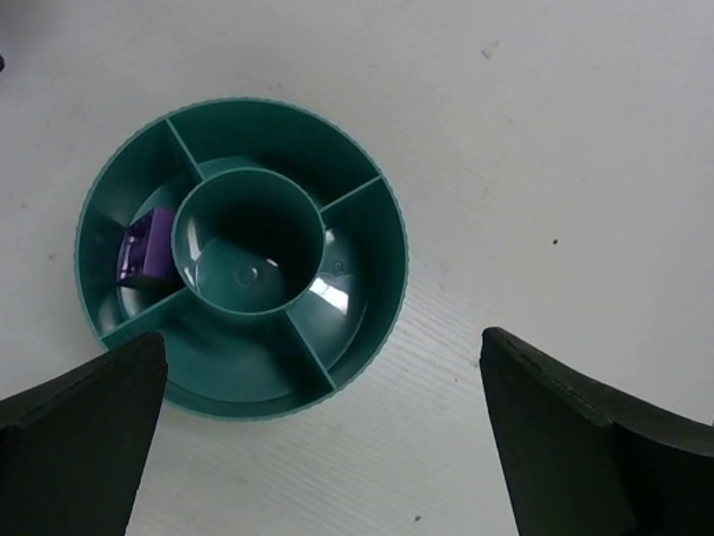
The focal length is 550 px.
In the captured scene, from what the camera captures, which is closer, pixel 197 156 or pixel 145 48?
pixel 197 156

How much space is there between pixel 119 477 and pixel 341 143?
0.192 metres

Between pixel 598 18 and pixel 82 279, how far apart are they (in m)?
0.416

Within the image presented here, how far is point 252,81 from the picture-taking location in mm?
358

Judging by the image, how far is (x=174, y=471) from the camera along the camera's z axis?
30.8cm

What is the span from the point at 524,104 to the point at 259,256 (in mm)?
227

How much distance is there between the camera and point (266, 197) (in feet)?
0.835

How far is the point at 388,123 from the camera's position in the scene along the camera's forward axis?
374mm

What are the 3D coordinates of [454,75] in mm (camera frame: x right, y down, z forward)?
(69, -138, 391)

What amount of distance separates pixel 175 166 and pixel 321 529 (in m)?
0.224

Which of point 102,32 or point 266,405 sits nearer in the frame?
point 266,405

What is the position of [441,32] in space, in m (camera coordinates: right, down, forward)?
(0.061, -0.170, 0.395)

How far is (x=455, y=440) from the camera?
346 millimetres

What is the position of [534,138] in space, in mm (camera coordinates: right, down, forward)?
(128, -93, 396)

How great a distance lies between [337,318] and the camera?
0.318m

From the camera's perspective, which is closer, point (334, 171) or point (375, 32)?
point (334, 171)

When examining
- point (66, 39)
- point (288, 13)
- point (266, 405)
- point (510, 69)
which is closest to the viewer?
point (266, 405)

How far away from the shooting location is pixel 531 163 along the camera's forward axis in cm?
39.2

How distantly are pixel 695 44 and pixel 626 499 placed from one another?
19.18 inches

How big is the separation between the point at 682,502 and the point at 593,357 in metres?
0.340

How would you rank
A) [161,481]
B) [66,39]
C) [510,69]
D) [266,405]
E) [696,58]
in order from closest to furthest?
[266,405]
[161,481]
[66,39]
[510,69]
[696,58]

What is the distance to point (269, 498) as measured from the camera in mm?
316

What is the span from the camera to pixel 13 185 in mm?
316
